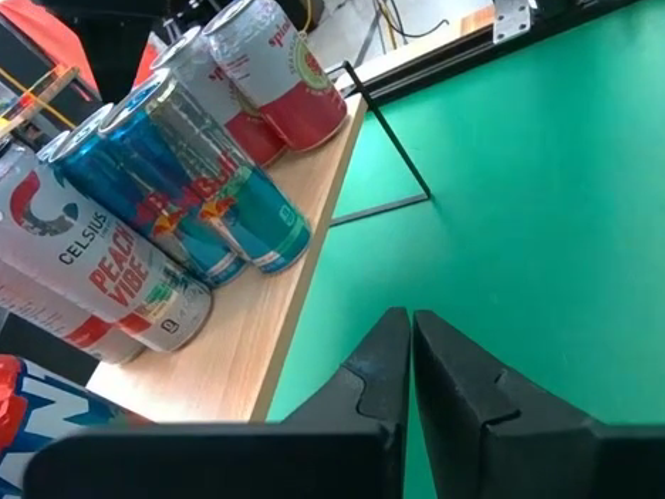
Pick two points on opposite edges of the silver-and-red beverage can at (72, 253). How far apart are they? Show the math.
True span ~ 5.4 cm
Opposite edges: (52, 289), (100, 207)
Apparent span = sqrt((100 - 52)**2 + (289 - 207)**2) = 95 px
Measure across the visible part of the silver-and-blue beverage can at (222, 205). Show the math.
True span ~ 13.5 cm
Opposite edges: (123, 101), (283, 269)
Apparent span = sqrt((283 - 123)**2 + (269 - 101)**2) = 232 px
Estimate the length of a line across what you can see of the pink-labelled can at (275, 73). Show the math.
True span ~ 5.9 cm
Opposite edges: (248, 97), (305, 48)
Apparent span = sqrt((305 - 248)**2 + (97 - 48)**2) = 75 px
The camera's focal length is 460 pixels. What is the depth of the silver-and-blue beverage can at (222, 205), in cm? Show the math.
Depth = focal length * true span / apparent span = 460 * 13.5 / 232 = 26.8 cm
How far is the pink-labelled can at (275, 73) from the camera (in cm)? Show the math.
Depth = focal length * true span / apparent span = 460 * 5.9 / 75 = 36.2 cm
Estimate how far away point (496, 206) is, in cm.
46.1
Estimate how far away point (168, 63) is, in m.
0.36
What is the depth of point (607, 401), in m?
0.30
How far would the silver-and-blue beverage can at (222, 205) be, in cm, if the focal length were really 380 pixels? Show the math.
Depth = focal length * true span / apparent span = 380 * 13.5 / 232 = 22.1 cm
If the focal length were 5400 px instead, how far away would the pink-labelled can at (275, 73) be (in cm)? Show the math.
Depth = focal length * true span / apparent span = 5400 * 5.9 / 75 = 424.8 cm
